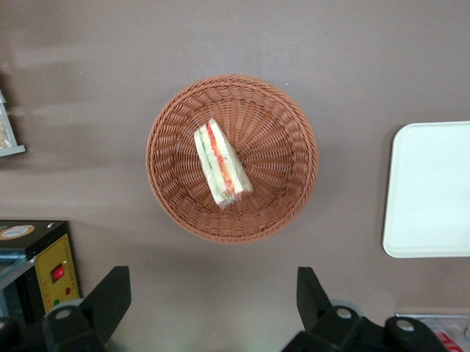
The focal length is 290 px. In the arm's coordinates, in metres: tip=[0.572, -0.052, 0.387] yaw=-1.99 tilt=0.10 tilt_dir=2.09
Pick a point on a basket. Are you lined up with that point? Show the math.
Basket: at (286, 198)
Where the gripper would land: (238, 167)
Gap right in the image ≈ 0.085 m
Gap up in the image ≈ -0.070 m
Image right, in the arm's axes = (cos(yaw), sin(yaw)) = (cos(-1.99), sin(-1.99)) = (-0.407, -0.913)
Image up, in the arm's axes = (-sin(yaw), cos(yaw)) = (0.913, -0.407)
Move = gap right × image right + gap up × image up = 0.085 × (-0.407, -0.913) + (-0.070) × (0.913, -0.407) = (-0.099, -0.049) m
New position = tip + move = (0.572, -0.052) + (-0.099, -0.049) = (0.473, -0.101) m
Length of the move = √((-0.099)² + (-0.049)²) = 0.110 m
Lined up (within 0.02 m)? 0.110 ≥ 0.02, so no
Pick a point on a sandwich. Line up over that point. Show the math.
Sandwich: at (220, 165)
Where the gripper would land: (238, 167)
Gap right in the image ≈ -0.028 m
Gap up in the image ≈ 0.005 m
Image right, in the arm's axes = (cos(yaw), sin(yaw)) = (cos(-1.99), sin(-1.99)) = (-0.407, -0.913)
Image up, in the arm's axes = (-sin(yaw), cos(yaw)) = (0.913, -0.407)
Move = gap right × image right + gap up × image up = -0.028 × (-0.407, -0.913) + 0.005 × (0.913, -0.407) = (0.016, 0.024) m
New position = tip + move = (0.572, -0.052) + (0.016, 0.024) = (0.588, -0.028) m
Length of the move = √(0.016² + 0.024²) = 0.029 m
Lined up before the move (within 0.02 m)? 0.029 ≥ 0.02, so no
